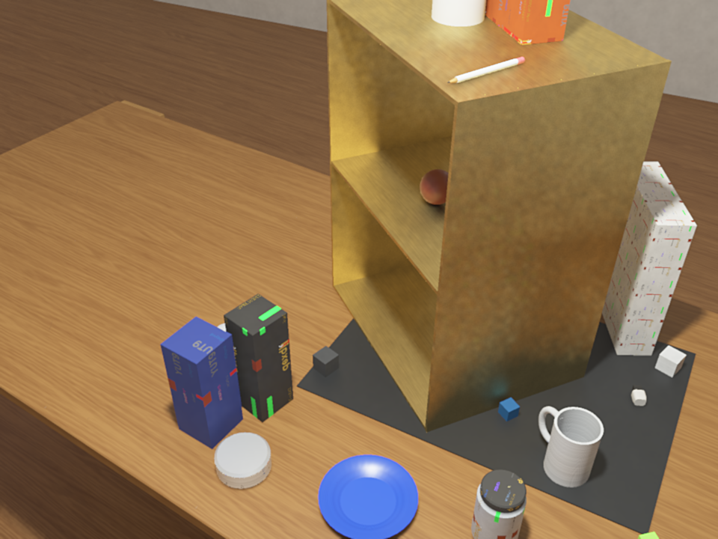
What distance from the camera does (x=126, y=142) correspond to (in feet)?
6.46

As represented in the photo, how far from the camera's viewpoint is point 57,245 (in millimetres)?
1594

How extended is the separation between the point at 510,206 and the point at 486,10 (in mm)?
308

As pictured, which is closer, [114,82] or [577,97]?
[577,97]

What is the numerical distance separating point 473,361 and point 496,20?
0.51 metres

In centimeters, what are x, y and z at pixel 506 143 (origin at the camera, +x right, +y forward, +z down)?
(18.2, 90.2, -15.5)

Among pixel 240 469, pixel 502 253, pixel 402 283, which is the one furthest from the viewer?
pixel 402 283

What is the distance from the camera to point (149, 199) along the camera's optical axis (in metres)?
1.75

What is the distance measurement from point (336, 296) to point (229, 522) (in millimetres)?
532

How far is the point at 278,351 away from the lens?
115.4 centimetres

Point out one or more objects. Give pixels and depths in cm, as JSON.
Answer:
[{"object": "box", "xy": [261, 355], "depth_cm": 112.4}, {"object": "plug", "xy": [638, 395], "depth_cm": 123.1}]

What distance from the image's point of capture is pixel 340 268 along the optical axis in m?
1.46

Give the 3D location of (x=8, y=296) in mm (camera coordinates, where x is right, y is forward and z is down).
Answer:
(-698, 1458, 54)

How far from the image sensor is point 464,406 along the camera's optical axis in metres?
1.19

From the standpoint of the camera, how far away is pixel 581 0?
3.72 meters

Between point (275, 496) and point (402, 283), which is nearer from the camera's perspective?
point (275, 496)

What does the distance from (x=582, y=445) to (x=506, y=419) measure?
177mm

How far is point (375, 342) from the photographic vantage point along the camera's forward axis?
1.35 m
